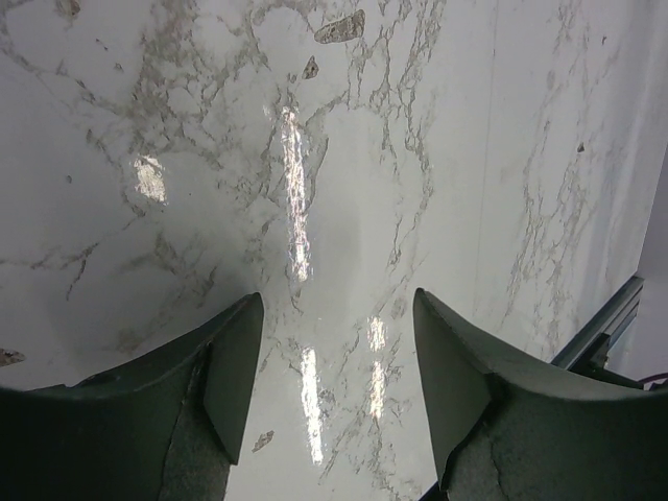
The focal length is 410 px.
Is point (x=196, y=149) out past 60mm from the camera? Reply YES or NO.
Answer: YES
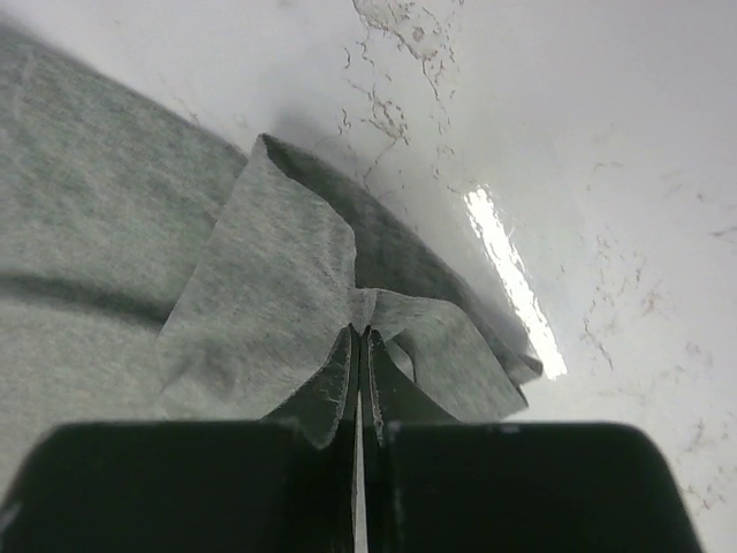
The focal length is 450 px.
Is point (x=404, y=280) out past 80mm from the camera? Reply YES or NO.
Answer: YES
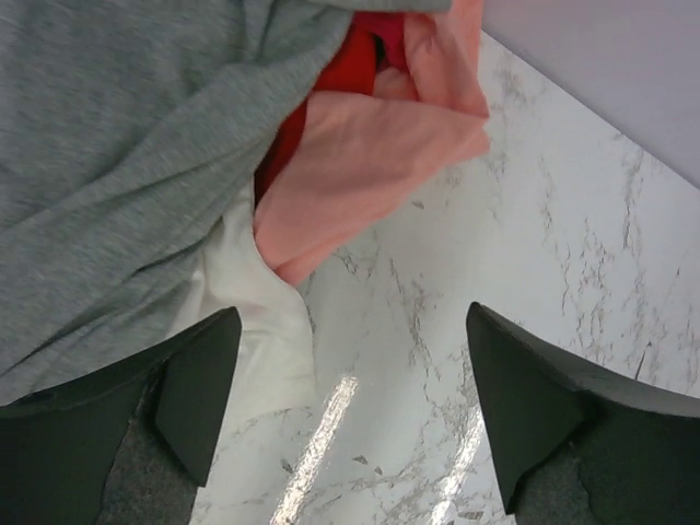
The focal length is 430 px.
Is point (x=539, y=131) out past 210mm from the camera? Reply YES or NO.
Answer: YES
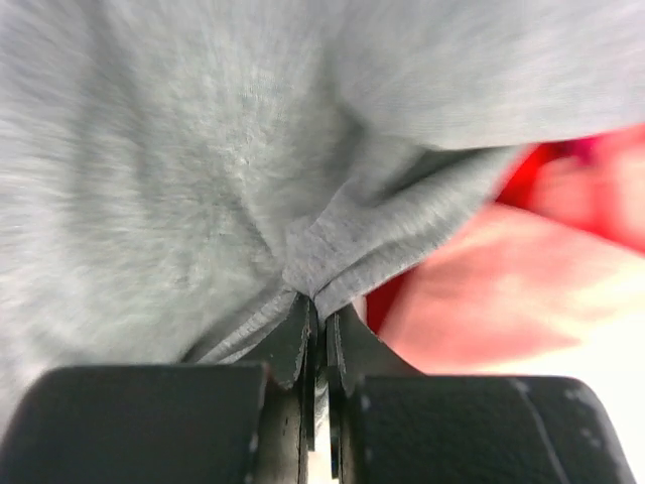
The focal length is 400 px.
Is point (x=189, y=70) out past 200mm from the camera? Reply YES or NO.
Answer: NO
